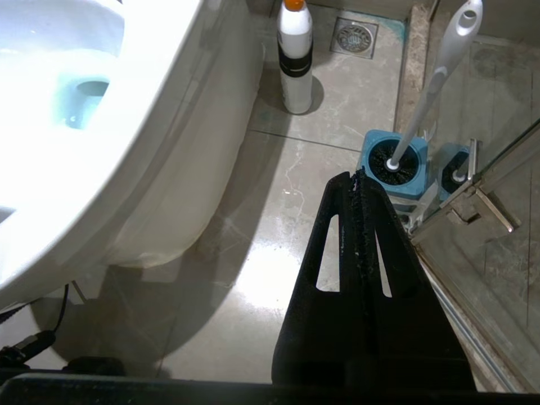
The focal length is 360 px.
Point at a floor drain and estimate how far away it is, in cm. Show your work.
Position in the image: (354, 32)
Edge pixels: (333, 34), (375, 41)
Apparent span = √((375 - 333)² + (41 - 34)²) = 43 px
Physical span ≈ 9.3 cm
Depth = focal length × physical span / apparent span = 360 × 9.3 / 43 = 77.9 cm
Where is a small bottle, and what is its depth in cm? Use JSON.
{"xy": [295, 17], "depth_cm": 50.6}
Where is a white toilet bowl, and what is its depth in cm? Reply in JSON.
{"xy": [80, 183], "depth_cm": 28.0}
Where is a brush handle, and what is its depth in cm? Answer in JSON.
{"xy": [462, 30], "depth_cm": 31.1}
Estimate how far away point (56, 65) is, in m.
0.479
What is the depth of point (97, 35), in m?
0.463
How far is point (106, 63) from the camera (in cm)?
49.4
